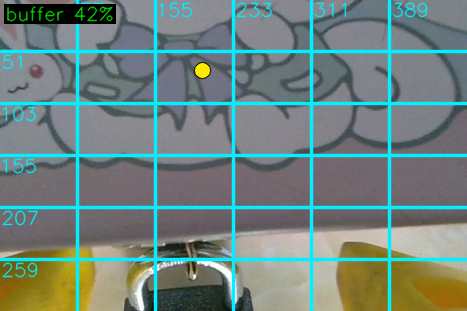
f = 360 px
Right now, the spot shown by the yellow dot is 5.9 cm from the gripper tips.
